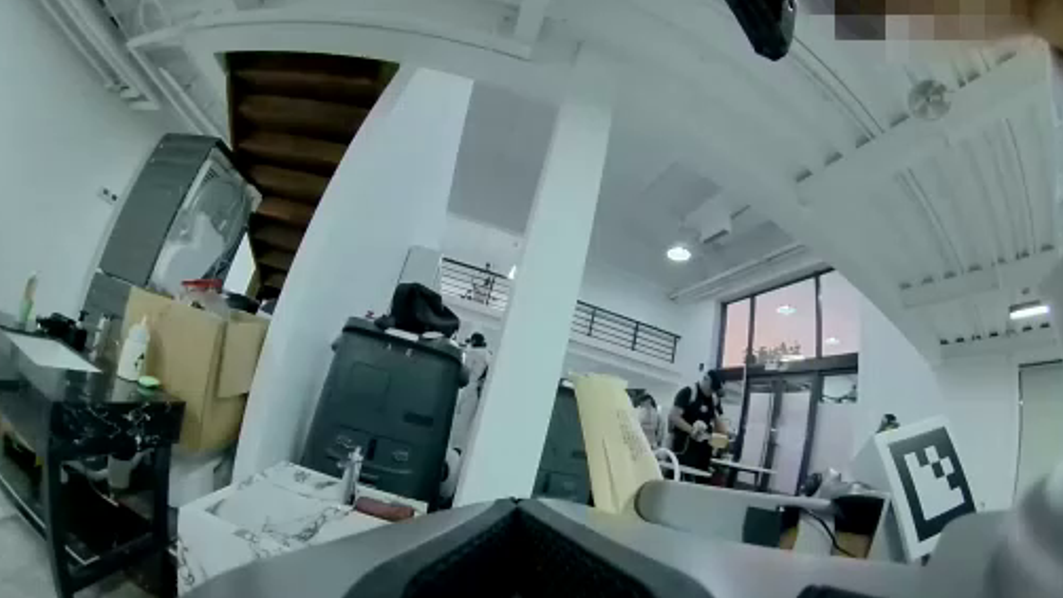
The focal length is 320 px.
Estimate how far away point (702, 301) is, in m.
6.969
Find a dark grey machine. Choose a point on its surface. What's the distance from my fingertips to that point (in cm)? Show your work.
Where the fingertips would meet: pixel (534, 495), depth ≈ 11.0 cm
Dark grey machine: pixel (389, 394), depth ≈ 120.4 cm
Forward = object depth - fingertip depth = 120.4 - 11.0 = 109.4 cm
Right of the fingertips ≈ -49.0 cm
Down from the fingertips ≈ 12.7 cm
Distance = sqrt(forward^2 + right^2 + down^2) = sqrt(109.4^2 + (-49.0)^2 + 12.7^2) = 120.5 cm
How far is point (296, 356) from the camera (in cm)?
118.3
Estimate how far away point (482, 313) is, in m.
6.067
